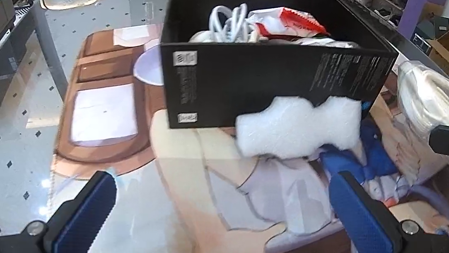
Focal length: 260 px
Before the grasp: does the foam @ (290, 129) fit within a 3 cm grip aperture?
No.
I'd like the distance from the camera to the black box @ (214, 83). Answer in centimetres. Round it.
About 16 cm.
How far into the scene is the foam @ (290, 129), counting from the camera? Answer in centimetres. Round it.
About 15 cm.
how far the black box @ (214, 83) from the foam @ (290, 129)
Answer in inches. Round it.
About 2 in.
